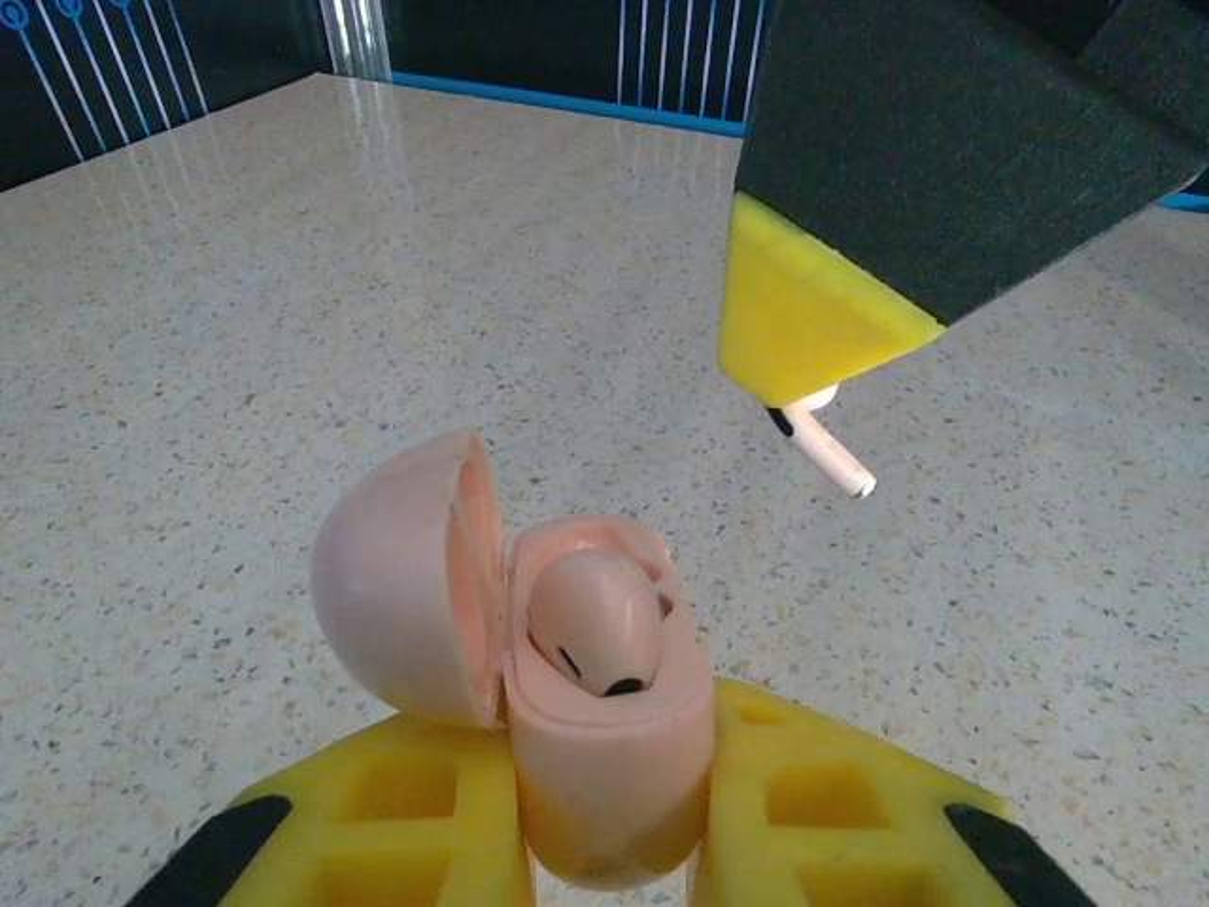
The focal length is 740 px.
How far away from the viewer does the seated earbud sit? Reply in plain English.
The depth is 68 millimetres.
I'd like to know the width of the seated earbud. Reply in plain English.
Maybe 13 millimetres.
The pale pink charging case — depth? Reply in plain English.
The pale pink charging case sits about 61 millimetres away.
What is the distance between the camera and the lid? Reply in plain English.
That's 63 millimetres.
